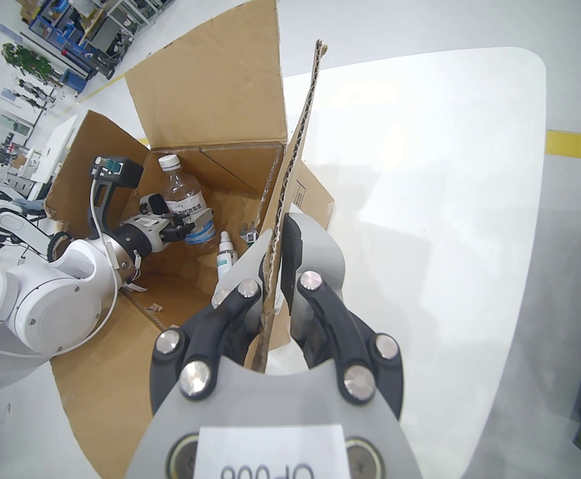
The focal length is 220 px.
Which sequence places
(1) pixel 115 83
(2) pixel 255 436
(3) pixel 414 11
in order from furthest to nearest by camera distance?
(1) pixel 115 83 > (3) pixel 414 11 > (2) pixel 255 436

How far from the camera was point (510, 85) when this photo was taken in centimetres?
26.5

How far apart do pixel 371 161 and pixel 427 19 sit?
155.4 centimetres

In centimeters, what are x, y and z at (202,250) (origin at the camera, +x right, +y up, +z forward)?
(-16.0, -4.3, 42.0)

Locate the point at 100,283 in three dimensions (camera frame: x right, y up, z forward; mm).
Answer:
(-214, -64, 241)

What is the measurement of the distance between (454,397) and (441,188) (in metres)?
0.248

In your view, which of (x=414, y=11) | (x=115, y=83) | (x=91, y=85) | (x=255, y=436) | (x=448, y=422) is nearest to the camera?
(x=255, y=436)

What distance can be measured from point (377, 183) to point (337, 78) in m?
0.252

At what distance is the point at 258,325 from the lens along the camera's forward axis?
0.090 metres

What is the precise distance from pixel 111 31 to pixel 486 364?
6.236 m

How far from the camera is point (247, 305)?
81mm

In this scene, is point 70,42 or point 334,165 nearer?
point 334,165

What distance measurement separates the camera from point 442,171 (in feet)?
0.932

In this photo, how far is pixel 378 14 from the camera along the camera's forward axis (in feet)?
4.343

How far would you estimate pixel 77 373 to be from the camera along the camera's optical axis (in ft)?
0.694

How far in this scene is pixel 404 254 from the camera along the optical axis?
0.920 ft

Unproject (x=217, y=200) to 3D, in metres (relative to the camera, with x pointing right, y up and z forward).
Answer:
(-0.136, 0.057, 0.436)

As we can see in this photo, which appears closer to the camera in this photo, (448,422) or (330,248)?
(330,248)

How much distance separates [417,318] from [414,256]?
0.076m

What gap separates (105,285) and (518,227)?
1.599 ft

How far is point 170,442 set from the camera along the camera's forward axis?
0.045 meters

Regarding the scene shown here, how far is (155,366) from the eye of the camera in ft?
0.206
